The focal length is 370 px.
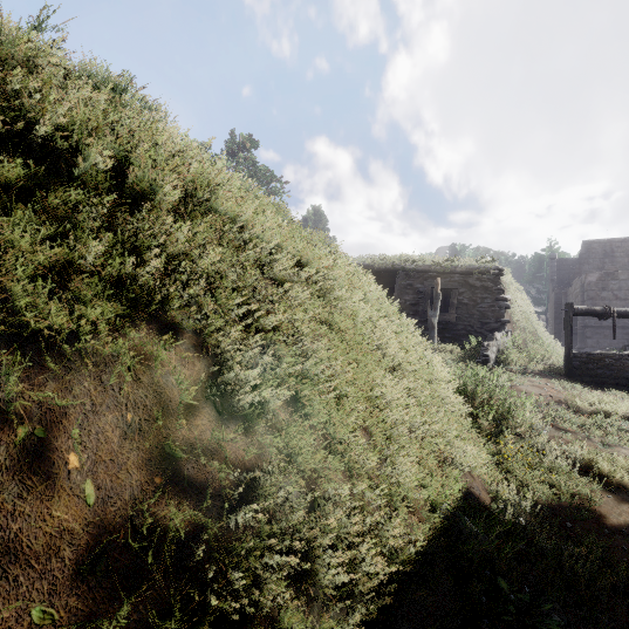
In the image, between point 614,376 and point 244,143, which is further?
point 244,143

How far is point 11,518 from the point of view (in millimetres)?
1185

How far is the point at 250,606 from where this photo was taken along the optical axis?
143 centimetres

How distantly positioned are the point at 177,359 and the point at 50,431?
57 centimetres

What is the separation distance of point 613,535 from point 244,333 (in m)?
3.68

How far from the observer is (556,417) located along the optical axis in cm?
605

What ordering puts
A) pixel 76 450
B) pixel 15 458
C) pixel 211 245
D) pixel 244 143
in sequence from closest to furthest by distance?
1. pixel 15 458
2. pixel 76 450
3. pixel 211 245
4. pixel 244 143

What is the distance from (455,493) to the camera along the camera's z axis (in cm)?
308

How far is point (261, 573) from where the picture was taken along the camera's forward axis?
1.43 meters

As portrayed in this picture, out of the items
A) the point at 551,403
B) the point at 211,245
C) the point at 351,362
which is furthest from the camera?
the point at 551,403

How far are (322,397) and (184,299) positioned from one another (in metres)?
1.00

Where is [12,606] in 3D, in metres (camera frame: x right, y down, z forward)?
(-0.91, 0.88, 1.12)

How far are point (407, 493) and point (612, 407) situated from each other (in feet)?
19.5

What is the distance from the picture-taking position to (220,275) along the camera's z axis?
2086mm

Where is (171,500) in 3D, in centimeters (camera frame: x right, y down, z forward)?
(-56, 73, 146)

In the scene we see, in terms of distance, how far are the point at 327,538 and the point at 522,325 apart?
43.8 ft

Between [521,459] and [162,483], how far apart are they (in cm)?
448

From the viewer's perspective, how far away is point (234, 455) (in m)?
1.75

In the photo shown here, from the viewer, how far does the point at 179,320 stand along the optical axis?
189 centimetres

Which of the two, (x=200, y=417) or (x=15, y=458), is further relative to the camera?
(x=200, y=417)

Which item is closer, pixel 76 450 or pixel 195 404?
pixel 76 450

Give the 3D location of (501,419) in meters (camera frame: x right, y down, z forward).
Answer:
(2.85, 1.61, 5.58)

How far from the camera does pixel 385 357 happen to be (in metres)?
3.81
